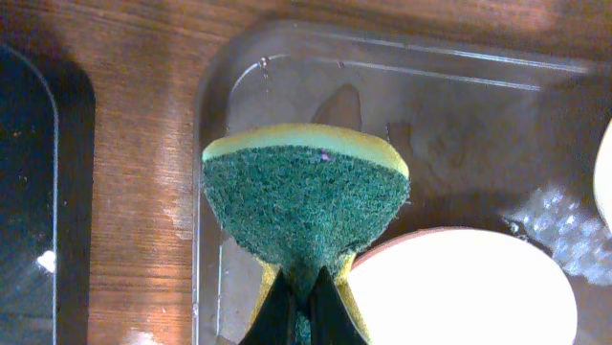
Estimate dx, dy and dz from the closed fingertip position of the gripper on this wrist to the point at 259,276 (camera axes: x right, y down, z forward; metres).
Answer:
(-0.030, 0.034, 0.109)

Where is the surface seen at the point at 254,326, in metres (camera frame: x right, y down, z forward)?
(-0.010, 0.031, 0.062)

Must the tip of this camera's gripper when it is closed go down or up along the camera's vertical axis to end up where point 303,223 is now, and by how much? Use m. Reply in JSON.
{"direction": "up", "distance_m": 0.020}

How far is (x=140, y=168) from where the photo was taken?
178 millimetres

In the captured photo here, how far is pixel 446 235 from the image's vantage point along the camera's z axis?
0.195m

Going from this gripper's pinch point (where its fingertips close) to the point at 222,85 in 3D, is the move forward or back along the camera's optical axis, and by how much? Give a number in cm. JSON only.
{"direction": "forward", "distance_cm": 7.0}

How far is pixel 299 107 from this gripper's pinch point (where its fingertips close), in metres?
0.105

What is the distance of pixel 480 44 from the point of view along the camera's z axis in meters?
0.172

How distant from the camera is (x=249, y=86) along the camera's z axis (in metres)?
0.168

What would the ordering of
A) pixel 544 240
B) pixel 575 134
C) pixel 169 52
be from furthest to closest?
pixel 544 240 > pixel 575 134 > pixel 169 52

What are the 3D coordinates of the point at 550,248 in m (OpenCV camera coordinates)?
(0.171, 0.053, 0.216)

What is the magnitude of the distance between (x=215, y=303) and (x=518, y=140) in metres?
0.220

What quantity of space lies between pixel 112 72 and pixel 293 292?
0.154 metres

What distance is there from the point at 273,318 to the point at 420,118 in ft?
0.496

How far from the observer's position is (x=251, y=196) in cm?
8.3

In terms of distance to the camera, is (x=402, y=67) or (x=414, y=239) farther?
(x=414, y=239)

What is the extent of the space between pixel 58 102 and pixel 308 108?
0.114 m

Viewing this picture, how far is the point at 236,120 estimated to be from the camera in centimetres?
17.3

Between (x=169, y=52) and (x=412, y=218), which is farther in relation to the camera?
(x=412, y=218)

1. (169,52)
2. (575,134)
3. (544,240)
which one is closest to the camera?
(169,52)

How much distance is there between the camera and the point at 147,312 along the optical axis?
0.207 meters

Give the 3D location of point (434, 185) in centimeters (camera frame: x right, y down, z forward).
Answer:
(8.0, 0.8, 19.5)

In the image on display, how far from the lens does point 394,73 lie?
0.564ft

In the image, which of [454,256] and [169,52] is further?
[454,256]

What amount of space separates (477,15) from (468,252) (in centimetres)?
14.2

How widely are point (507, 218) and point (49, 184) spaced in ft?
0.932

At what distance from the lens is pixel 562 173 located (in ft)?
0.654
